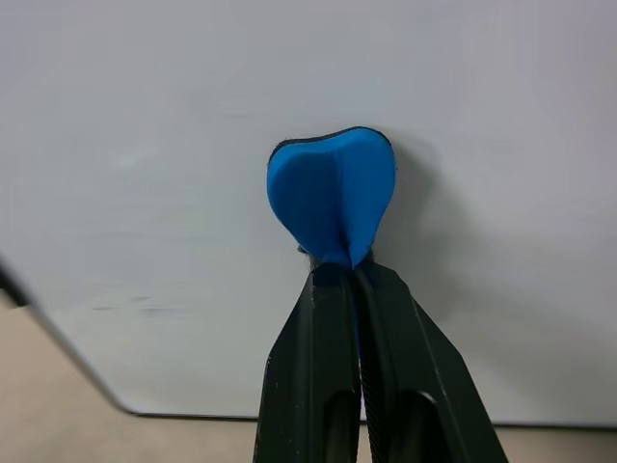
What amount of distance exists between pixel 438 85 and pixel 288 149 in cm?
3.6

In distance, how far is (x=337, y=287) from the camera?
79 mm

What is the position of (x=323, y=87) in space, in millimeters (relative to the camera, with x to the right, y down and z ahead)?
(5, -34, 89)

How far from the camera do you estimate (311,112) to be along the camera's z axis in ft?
0.303

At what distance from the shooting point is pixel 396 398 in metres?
0.061

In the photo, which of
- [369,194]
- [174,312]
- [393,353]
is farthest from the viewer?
[174,312]

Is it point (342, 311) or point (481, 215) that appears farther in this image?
point (481, 215)

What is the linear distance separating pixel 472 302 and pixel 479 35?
7.4 cm

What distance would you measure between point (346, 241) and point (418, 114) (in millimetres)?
34

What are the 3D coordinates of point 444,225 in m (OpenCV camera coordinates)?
(0.038, -0.002, 0.102)

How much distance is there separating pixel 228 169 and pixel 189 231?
2.6 centimetres

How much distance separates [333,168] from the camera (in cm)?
8.4

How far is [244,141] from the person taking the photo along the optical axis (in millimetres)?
97

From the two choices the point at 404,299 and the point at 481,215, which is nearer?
the point at 404,299

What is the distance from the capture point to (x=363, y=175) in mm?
83

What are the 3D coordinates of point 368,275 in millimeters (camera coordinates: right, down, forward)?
(15, 10, 85)

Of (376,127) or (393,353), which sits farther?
(376,127)

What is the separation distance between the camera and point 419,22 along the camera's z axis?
0.255 ft

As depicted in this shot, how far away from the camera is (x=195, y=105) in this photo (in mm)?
93

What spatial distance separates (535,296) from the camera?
11.1cm

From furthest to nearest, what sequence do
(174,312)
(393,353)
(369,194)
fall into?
1. (174,312)
2. (369,194)
3. (393,353)

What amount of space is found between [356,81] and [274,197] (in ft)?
0.107
